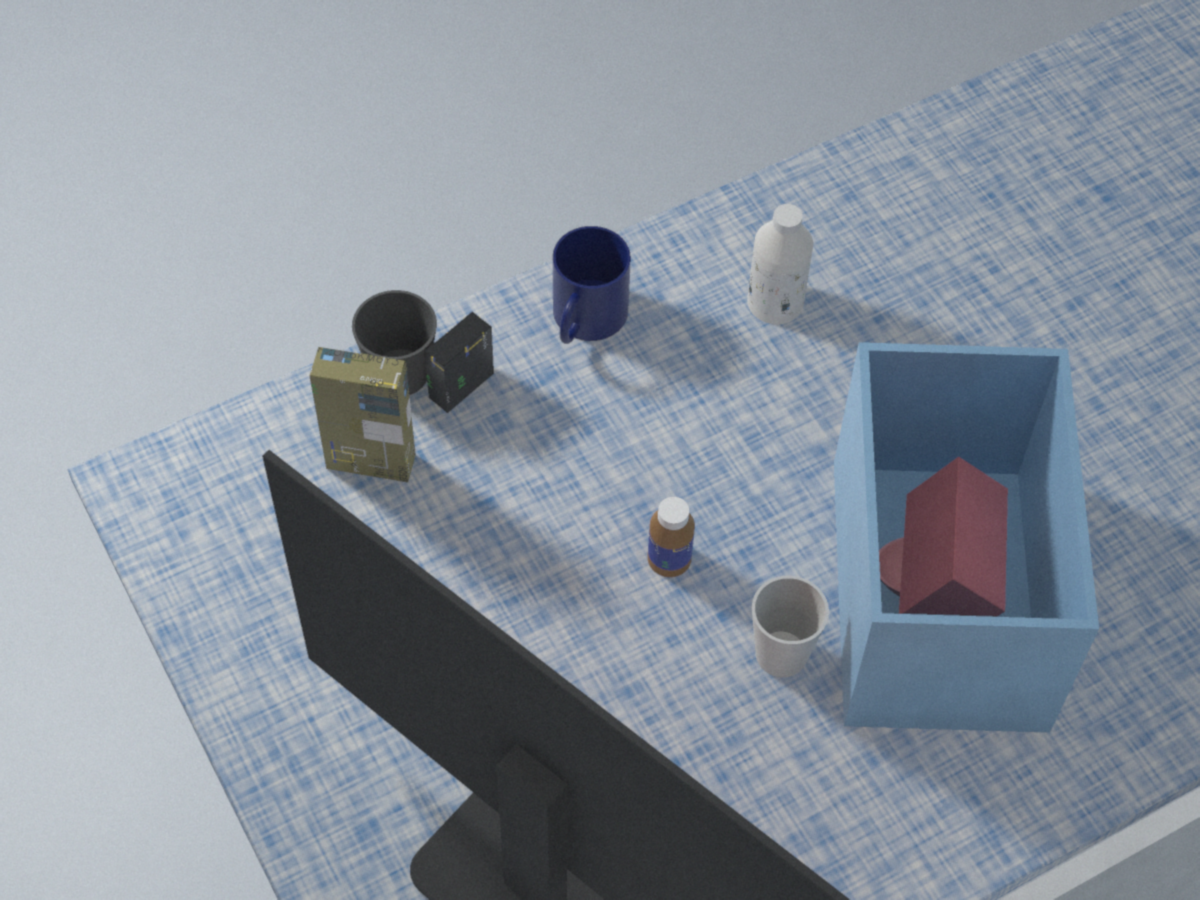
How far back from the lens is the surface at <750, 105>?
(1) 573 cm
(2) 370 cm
2
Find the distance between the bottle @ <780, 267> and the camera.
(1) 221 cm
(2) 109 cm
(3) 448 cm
1
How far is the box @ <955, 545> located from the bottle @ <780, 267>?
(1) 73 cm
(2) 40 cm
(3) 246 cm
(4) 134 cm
2
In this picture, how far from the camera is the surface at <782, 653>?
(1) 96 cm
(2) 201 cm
2
